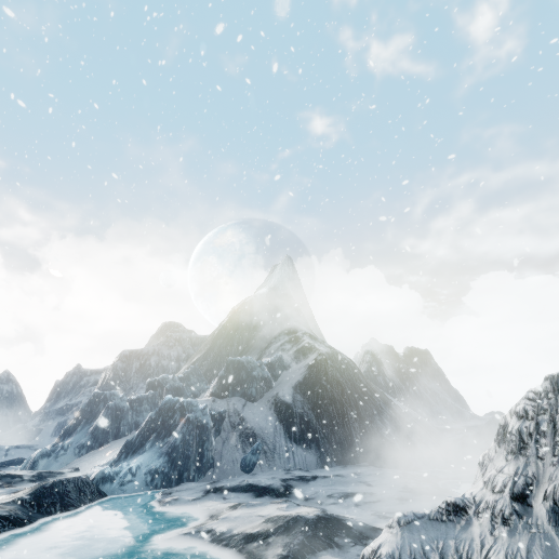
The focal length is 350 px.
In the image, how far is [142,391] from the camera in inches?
2875

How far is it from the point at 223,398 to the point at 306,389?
802 centimetres

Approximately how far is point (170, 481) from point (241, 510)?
10.4 metres

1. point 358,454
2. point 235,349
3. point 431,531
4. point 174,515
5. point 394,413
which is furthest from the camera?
point 235,349

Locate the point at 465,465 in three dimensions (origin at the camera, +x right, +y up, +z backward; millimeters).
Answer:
(13719, -14005, -24754)

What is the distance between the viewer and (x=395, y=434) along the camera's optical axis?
2847 cm

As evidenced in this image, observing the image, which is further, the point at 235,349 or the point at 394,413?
the point at 235,349

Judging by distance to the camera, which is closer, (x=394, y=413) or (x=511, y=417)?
(x=511, y=417)

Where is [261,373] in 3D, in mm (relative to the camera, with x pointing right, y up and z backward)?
(-1884, -9797, -34083)

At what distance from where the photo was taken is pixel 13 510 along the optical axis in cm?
1392

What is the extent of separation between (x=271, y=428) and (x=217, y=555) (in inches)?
716

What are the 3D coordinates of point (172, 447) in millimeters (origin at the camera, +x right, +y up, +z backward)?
(-7496, -11934, -23330)

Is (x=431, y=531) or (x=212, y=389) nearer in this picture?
(x=431, y=531)

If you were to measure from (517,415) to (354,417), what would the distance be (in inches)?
819

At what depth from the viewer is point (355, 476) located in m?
20.7

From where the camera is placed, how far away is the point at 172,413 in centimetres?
2693

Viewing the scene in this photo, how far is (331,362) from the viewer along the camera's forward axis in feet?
111

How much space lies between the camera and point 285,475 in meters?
21.1

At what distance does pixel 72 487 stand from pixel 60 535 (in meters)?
4.99

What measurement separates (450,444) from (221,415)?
24.3 m

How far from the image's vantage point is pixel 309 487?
1859 cm

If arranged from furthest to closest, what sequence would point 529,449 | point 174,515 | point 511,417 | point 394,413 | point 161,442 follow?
point 394,413, point 161,442, point 174,515, point 511,417, point 529,449

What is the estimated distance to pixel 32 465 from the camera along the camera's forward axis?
93.1ft
